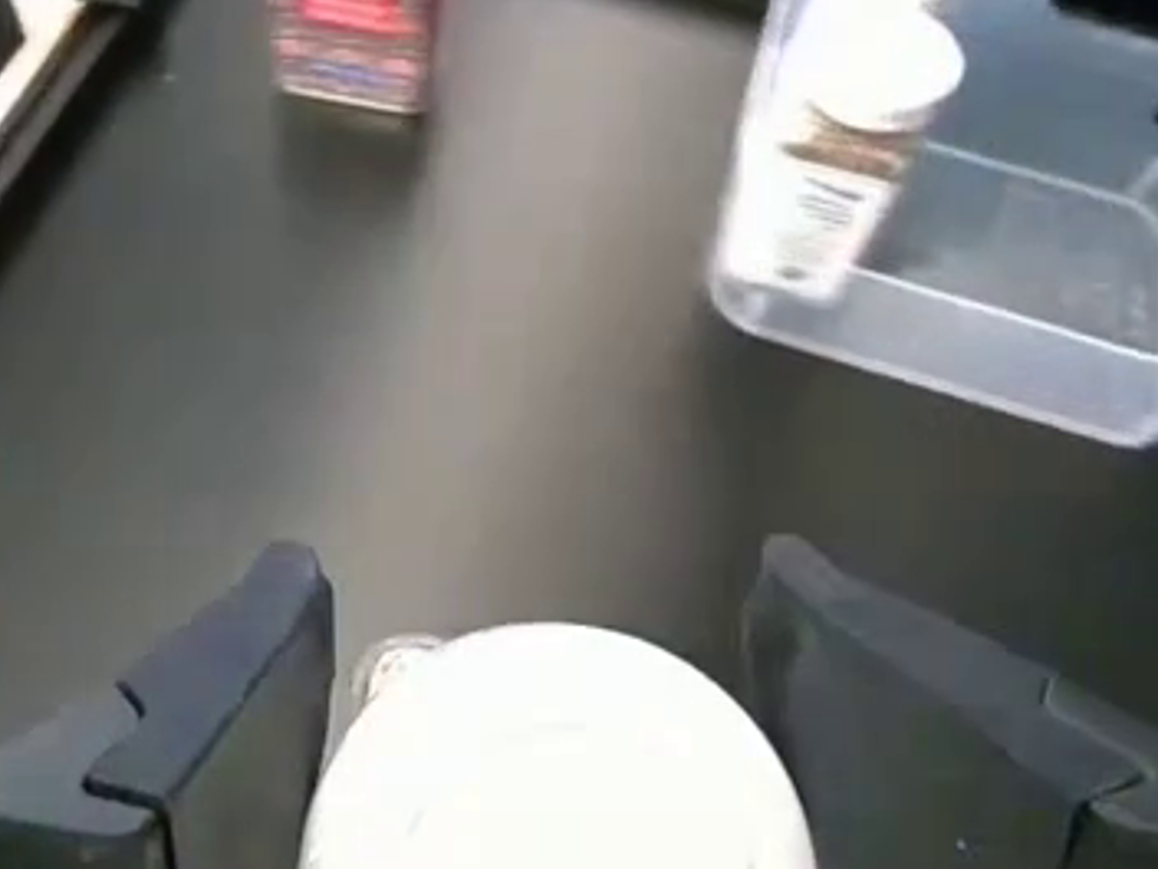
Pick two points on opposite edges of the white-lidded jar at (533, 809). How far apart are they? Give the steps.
Actual span ≈ 3.7 cm
Opposite edges: (314, 809), (801, 809)
Apparent span = 801 - 314 = 487 px
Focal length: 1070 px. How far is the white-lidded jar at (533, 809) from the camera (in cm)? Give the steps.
Distance from the camera = focal length · actual span / apparent span = 1070 · 3.7 / 487 = 8.1 cm
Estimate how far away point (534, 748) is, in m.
0.079
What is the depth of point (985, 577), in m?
0.363
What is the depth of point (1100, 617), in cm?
35.7
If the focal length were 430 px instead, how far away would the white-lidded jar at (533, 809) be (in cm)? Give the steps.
Distance from the camera = focal length · actual span / apparent span = 430 · 3.7 / 487 = 3.3 cm
